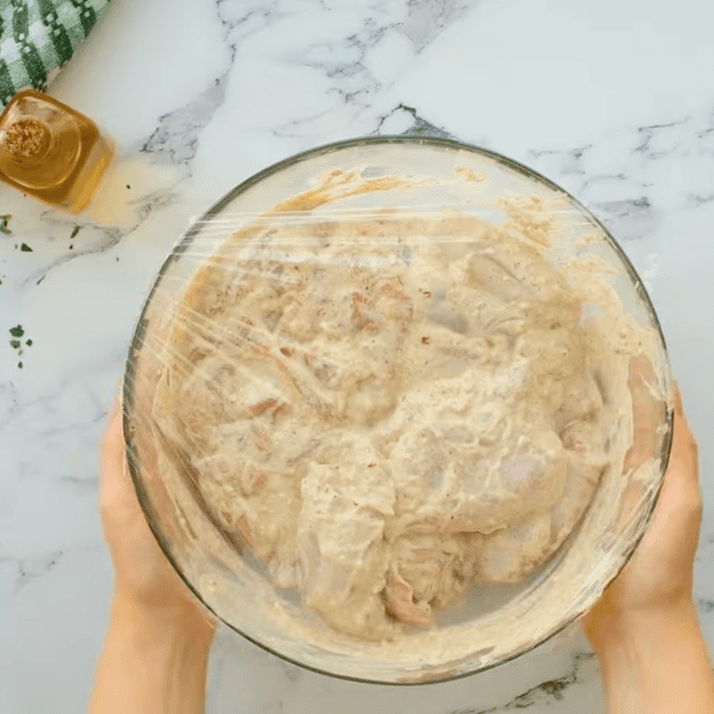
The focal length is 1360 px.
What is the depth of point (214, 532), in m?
0.65
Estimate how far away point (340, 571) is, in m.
0.62
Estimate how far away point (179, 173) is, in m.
0.71
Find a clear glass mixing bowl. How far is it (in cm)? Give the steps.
Location: (485, 605)
Opposite edges: (397, 137), (397, 681)
Span in the image = 681 - 137 = 544 px
Physical span ≈ 25.5 cm
Distance = focal length × physical span / span in the image = 1360 × 25.5 / 544 = 63.8 cm
